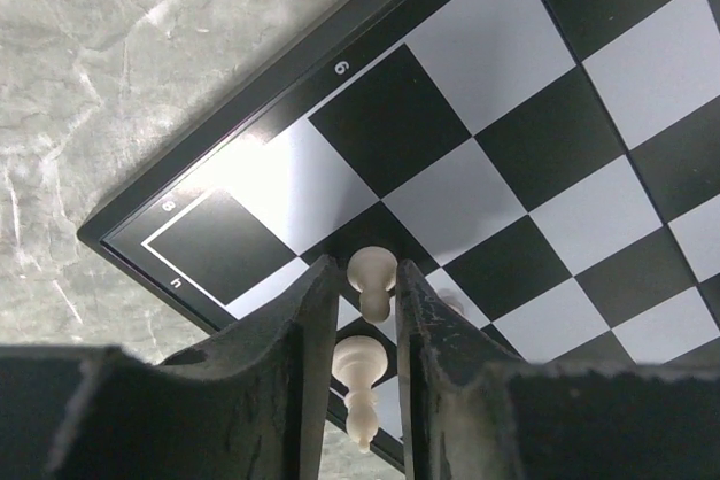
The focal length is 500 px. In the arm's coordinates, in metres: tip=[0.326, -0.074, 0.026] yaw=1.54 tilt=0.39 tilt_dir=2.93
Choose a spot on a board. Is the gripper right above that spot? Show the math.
Board: at (568, 117)
Where the gripper would land: (366, 265)
Offset right in the picture ~ 0.055 m
Offset up in the picture ~ 0.045 m
Picture right, in the arm's axes = (cos(yaw), sin(yaw)) = (cos(1.54), sin(1.54)) = (0.031, 1.000)
Picture up, in the arm's axes = (-sin(yaw), cos(yaw)) = (-1.000, 0.031)
Move = offset right * picture right + offset up * picture up = 0.055 * (0.031, 1.000) + 0.045 * (-1.000, 0.031) = (-0.043, 0.056) m
New position = tip + move = (0.326, -0.074) + (-0.043, 0.056) = (0.283, -0.018) m
Length of the move = sqrt((-0.043)**2 + 0.056**2) = 0.071 m
Lined up (within 0.02 m)? 0.071 >= 0.02, so no
